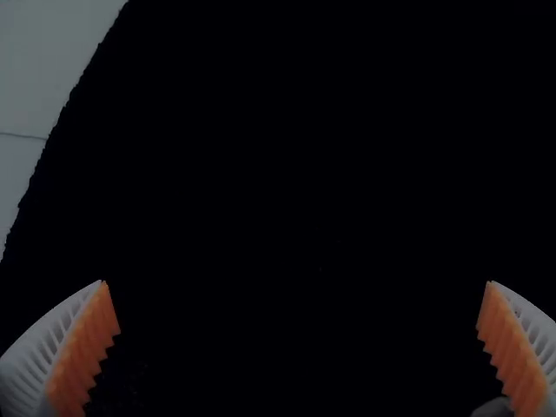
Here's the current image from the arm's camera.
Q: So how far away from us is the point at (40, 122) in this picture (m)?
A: 0.234
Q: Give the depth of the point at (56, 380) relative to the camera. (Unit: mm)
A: 86
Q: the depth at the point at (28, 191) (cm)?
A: 21.1
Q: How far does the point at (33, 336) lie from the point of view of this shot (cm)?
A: 9.3
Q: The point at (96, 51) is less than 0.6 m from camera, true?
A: yes
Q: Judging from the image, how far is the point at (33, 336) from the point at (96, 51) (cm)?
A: 22.4
